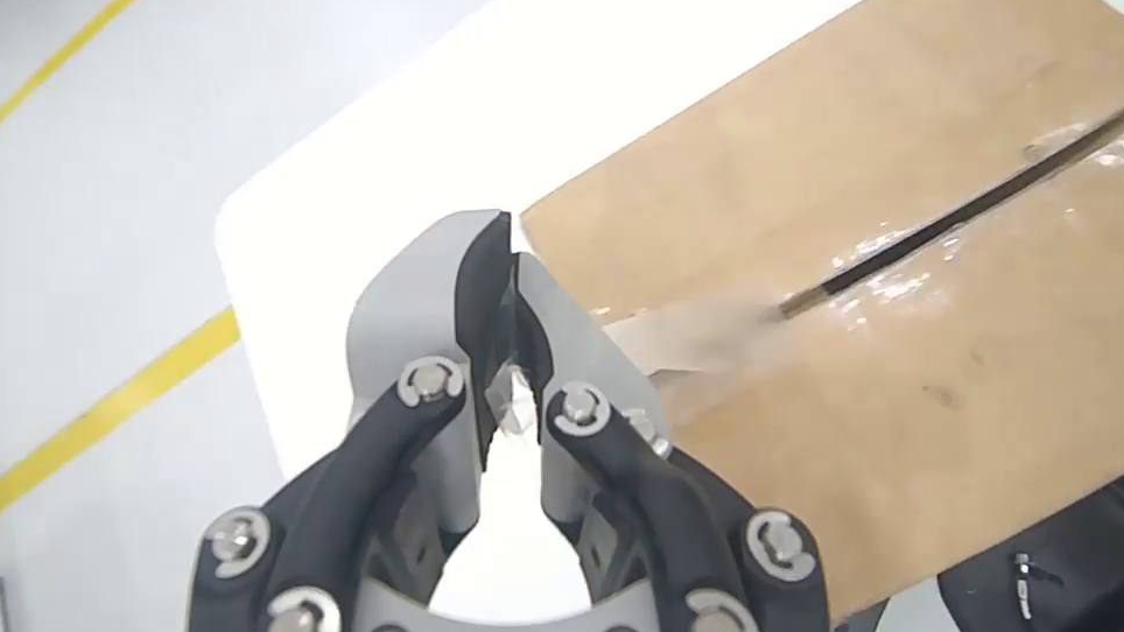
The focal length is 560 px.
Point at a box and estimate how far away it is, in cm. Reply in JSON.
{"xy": [953, 261], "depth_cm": 24.9}
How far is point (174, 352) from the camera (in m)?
1.40
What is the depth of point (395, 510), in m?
0.08
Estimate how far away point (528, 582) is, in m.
0.43
